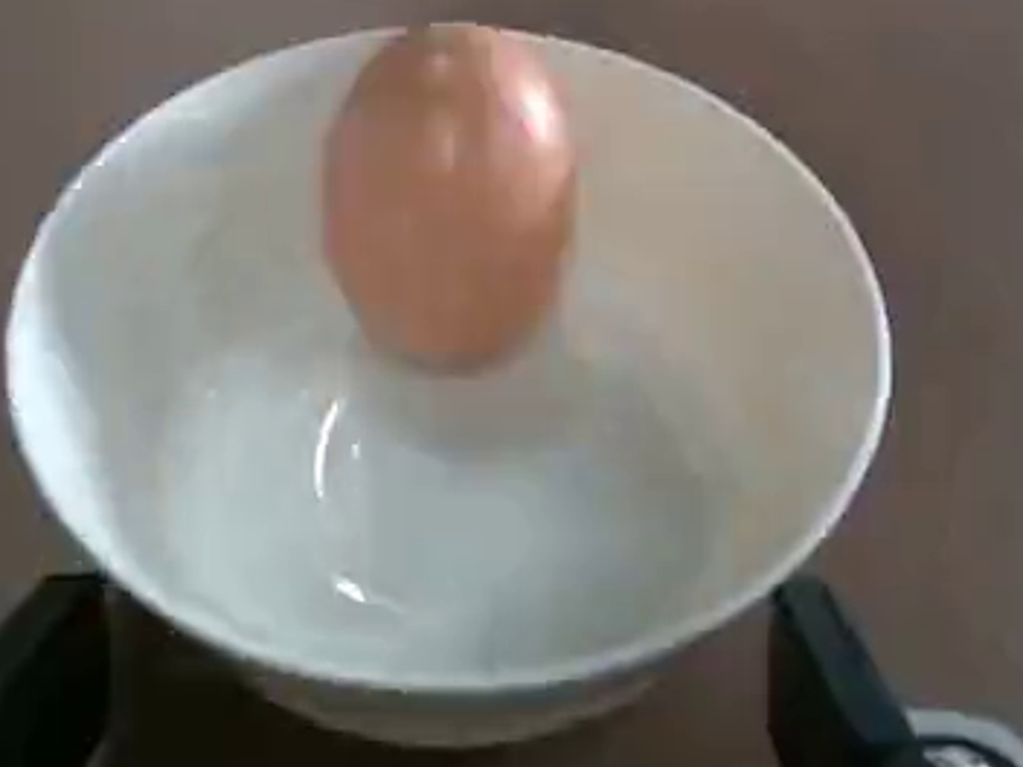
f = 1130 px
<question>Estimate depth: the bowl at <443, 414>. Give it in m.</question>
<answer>0.192 meters.</answer>
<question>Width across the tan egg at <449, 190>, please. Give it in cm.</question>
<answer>4.2 centimeters.</answer>
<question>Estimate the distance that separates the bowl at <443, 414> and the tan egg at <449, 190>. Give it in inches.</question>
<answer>1.6 inches.</answer>
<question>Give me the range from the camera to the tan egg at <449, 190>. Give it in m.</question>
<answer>0.176 meters.</answer>
